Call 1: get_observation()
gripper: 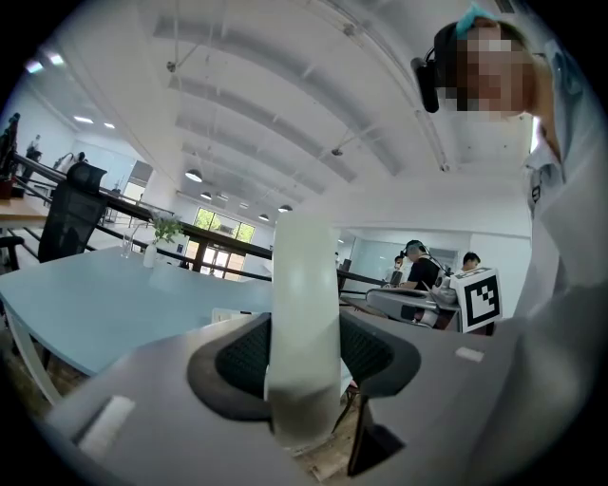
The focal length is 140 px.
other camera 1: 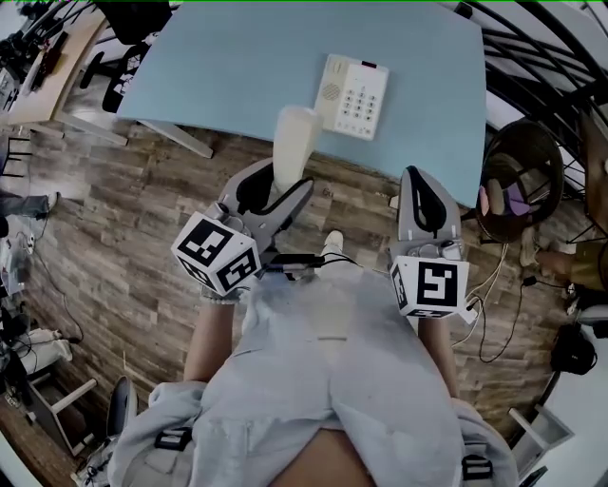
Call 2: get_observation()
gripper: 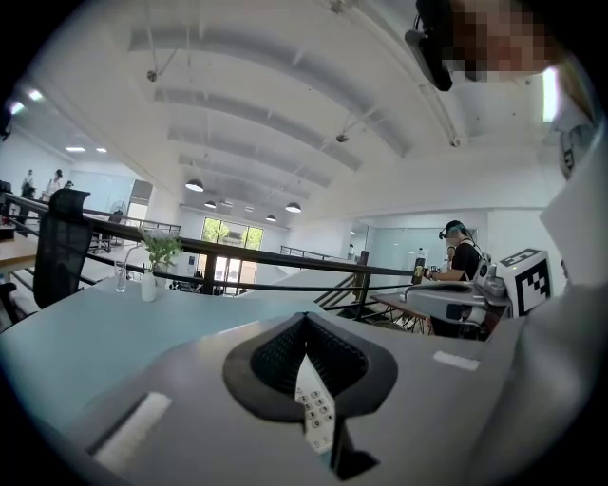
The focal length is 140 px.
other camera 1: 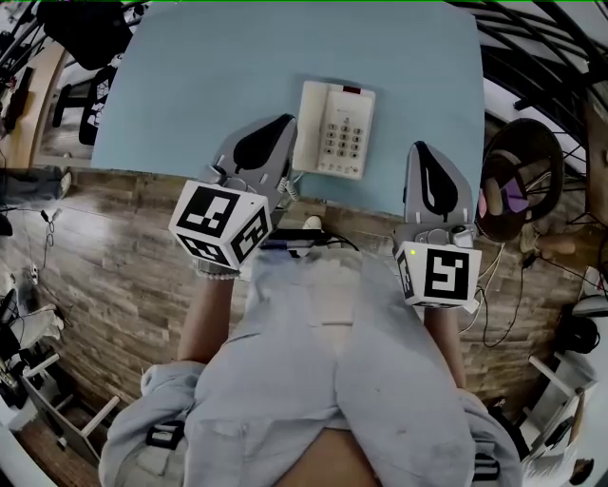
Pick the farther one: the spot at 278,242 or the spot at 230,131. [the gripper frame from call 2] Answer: the spot at 278,242
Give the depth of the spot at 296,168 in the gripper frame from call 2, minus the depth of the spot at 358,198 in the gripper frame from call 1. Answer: 2.5 feet
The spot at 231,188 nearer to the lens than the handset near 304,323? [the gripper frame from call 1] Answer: no
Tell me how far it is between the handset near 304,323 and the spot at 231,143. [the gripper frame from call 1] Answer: 17.6 feet
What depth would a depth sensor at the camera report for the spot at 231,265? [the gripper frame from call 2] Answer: 22.3 feet
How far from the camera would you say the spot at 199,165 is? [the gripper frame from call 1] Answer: 15.3 feet
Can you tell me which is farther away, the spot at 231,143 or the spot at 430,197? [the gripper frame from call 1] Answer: the spot at 231,143
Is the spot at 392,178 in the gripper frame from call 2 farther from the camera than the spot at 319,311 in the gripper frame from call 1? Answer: yes
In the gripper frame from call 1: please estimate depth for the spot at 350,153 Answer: 10.3 feet
